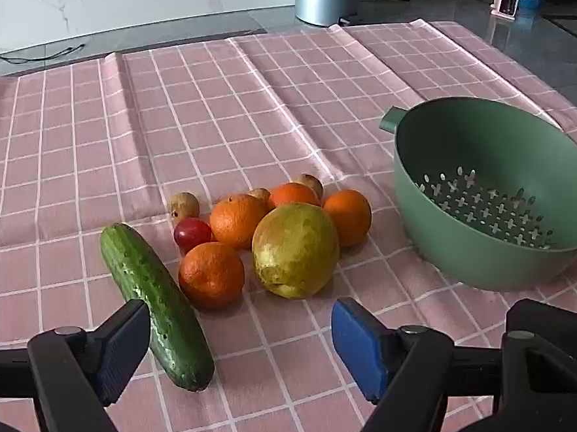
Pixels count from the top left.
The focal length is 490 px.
Comparing the yellow-green fruit and the green colander, the more distant object is the green colander.
The physical width of the yellow-green fruit comes out to 5.9 centimeters.
